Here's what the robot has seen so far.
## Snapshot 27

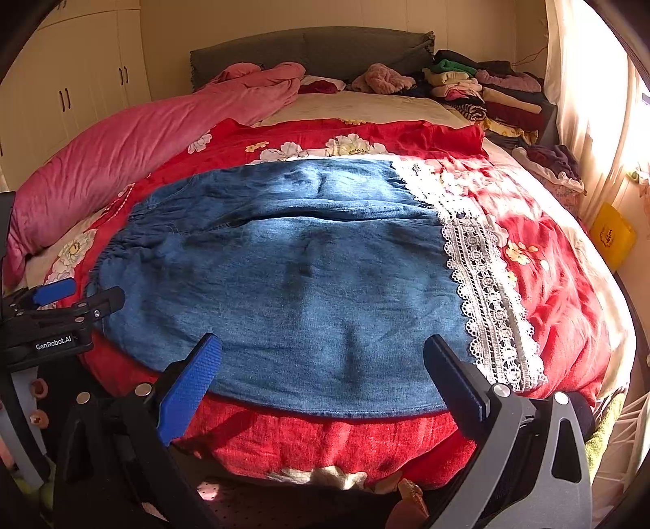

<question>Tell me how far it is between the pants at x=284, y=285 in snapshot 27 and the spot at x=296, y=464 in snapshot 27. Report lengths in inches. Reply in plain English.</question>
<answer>Somewhere around 6.4 in.</answer>
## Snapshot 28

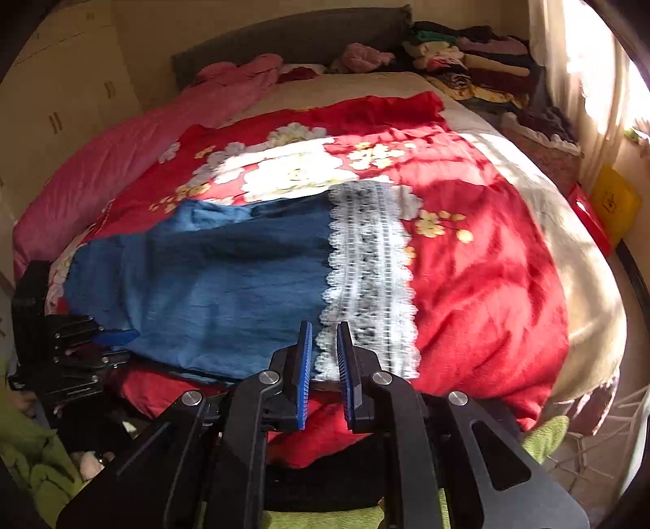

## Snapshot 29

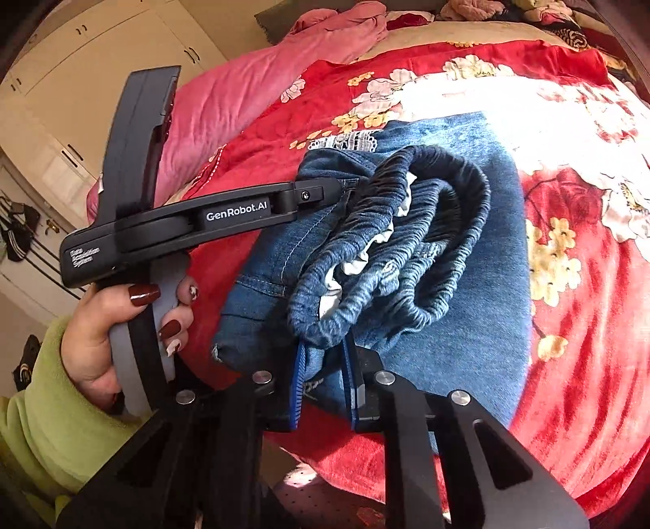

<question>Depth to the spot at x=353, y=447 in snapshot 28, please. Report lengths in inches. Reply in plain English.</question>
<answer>Maybe 5.8 in.</answer>
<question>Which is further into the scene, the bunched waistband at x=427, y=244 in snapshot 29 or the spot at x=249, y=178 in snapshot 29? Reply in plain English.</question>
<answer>The spot at x=249, y=178 in snapshot 29 is farther.</answer>
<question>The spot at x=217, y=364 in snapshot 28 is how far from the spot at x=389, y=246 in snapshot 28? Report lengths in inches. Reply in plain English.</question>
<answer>approx 7.3 in</answer>
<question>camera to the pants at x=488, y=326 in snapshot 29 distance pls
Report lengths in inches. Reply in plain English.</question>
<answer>About 4.0 in from the camera.</answer>
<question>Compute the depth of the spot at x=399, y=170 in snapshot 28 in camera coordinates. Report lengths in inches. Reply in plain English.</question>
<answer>Around 12.4 in.</answer>
